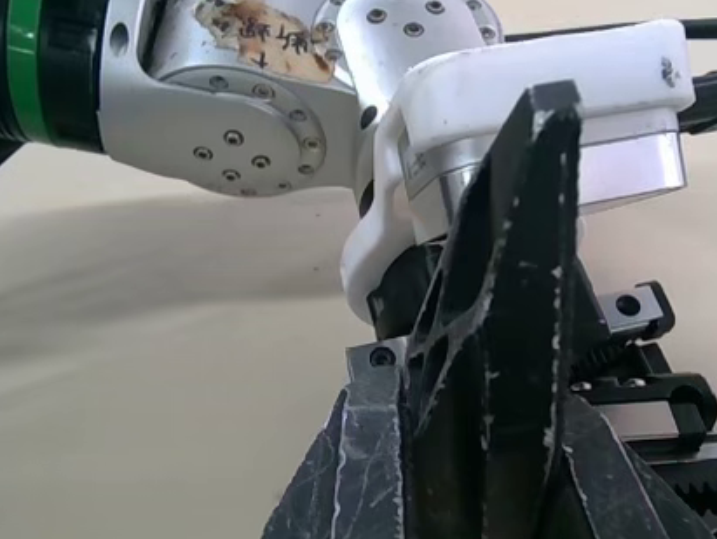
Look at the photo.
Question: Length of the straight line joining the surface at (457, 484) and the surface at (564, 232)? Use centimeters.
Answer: Roughly 2.9 cm

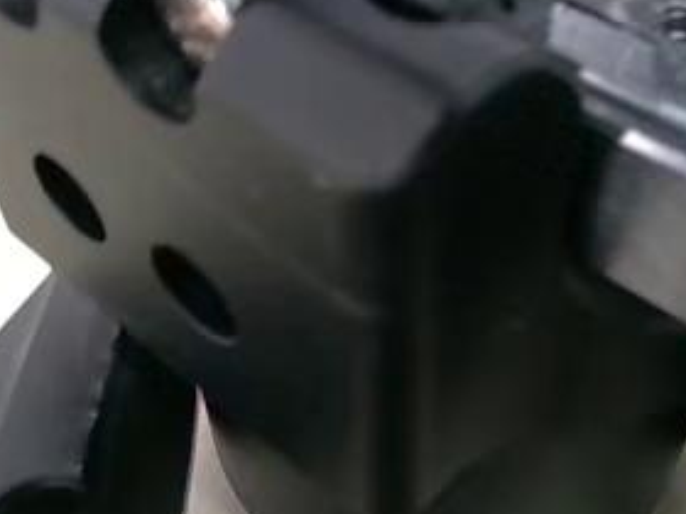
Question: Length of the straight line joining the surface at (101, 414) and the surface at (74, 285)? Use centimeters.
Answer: Roughly 0.9 cm

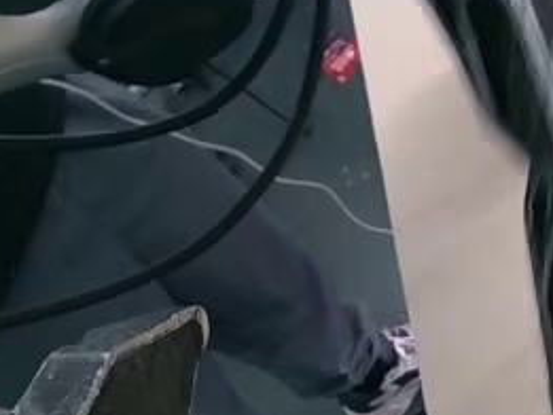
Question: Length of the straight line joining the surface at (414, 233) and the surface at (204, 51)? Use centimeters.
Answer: Roughly 10.9 cm

